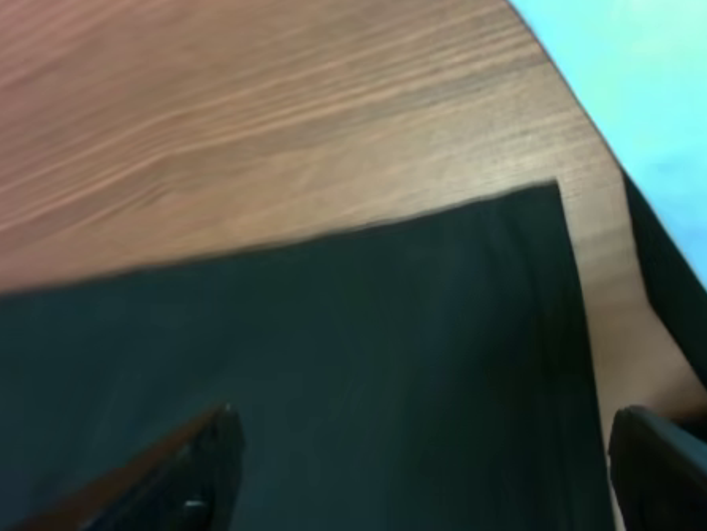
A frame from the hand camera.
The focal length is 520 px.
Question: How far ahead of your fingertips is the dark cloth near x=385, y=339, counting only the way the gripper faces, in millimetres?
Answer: 136 millimetres

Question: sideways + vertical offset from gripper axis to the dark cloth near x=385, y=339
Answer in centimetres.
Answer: 2.0 centimetres left, 7.5 centimetres down

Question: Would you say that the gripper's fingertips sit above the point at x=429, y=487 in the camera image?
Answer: yes

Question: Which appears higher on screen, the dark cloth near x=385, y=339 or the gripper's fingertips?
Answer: the dark cloth near x=385, y=339

